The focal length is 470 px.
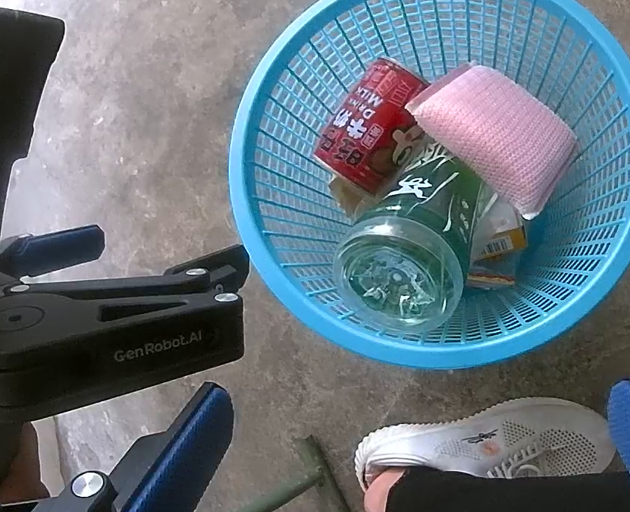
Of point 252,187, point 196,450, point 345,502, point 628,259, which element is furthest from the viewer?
point 345,502

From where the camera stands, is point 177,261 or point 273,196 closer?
point 273,196

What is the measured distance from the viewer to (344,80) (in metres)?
0.337

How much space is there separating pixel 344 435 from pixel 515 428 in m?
0.176

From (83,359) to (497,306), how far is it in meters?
0.258

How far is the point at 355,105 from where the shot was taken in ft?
1.024

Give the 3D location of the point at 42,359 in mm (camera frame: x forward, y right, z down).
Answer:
(95, -66, 23)

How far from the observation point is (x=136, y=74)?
2.003ft

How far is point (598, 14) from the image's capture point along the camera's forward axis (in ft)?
1.329

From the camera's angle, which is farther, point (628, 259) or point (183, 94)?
point (183, 94)

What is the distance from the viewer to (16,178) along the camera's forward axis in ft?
2.273

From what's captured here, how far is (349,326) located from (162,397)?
385mm

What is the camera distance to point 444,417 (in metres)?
0.428

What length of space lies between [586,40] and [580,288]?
0.494ft

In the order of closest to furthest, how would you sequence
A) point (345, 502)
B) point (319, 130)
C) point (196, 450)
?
point (196, 450), point (319, 130), point (345, 502)

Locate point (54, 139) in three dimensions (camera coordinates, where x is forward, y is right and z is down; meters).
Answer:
(0.662, -0.435, -0.182)

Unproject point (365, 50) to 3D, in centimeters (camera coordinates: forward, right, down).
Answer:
(32.2, 3.2, -15.2)

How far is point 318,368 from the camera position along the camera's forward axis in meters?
0.476

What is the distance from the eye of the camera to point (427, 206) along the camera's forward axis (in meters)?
0.239

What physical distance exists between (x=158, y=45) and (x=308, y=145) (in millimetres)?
408

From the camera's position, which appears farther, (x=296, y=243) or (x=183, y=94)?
(x=183, y=94)

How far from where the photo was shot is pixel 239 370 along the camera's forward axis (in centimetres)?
50.6

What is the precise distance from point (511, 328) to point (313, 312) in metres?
0.108
